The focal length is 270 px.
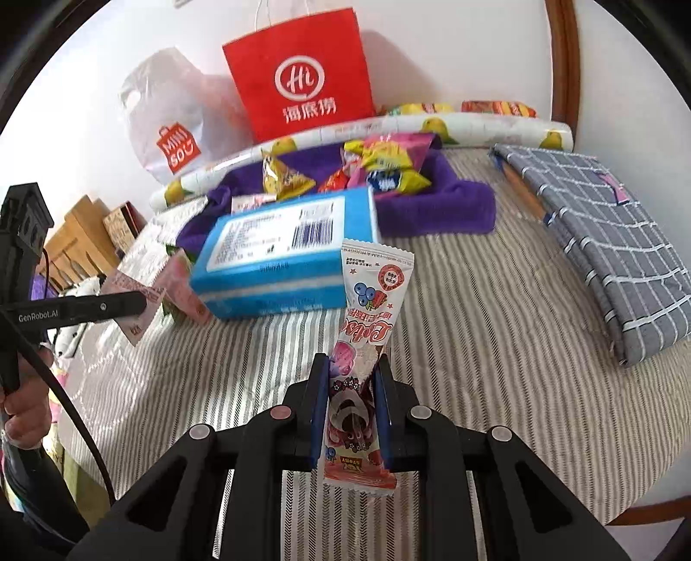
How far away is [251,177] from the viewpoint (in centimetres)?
39.7

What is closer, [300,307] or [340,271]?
[340,271]

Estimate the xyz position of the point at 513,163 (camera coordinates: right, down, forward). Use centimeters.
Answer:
(21.1, -16.9, 26.9)

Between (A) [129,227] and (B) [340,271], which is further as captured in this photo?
(A) [129,227]

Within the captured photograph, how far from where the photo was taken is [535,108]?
0.411 metres

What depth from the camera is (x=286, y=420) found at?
0.242ft

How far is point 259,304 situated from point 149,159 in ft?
1.651

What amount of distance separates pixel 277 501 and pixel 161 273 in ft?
0.858

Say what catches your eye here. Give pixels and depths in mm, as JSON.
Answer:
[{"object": "long pink wafer stick", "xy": [367, 337], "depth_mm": 114}, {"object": "towel", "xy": [432, 207], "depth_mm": 235}, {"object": "bed", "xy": [475, 367], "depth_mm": 164}]

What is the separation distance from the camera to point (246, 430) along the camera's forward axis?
67 millimetres

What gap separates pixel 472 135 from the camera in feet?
1.154

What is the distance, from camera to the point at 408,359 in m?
0.178

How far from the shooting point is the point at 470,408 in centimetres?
14.8

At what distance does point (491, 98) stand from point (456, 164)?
304mm

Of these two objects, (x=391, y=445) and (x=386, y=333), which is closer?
(x=391, y=445)

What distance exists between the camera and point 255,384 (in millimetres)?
186

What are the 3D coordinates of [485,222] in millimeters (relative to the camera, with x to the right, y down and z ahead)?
(136, -72, 238)

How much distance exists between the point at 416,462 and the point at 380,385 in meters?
0.037
